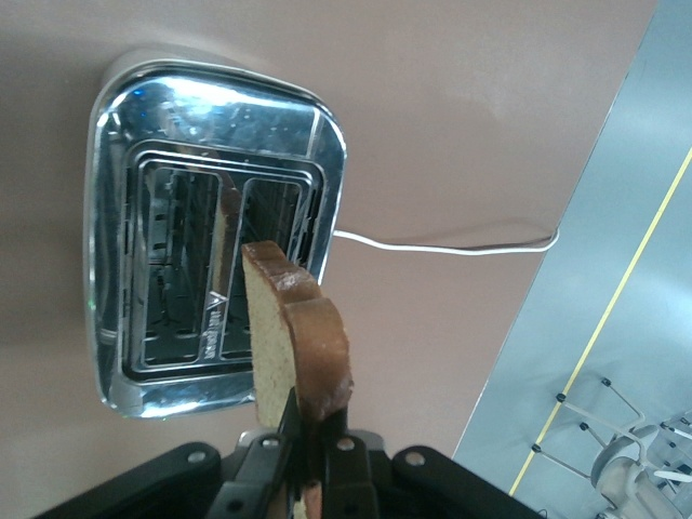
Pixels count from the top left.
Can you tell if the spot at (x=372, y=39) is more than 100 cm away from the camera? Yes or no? no
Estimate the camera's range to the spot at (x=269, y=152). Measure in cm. 25.4 cm
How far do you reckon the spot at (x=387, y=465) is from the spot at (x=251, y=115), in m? 0.200 m
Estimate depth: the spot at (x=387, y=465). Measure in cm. 11.5 cm
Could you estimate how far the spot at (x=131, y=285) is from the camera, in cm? 25.8 cm
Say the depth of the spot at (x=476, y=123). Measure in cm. 54.5 cm
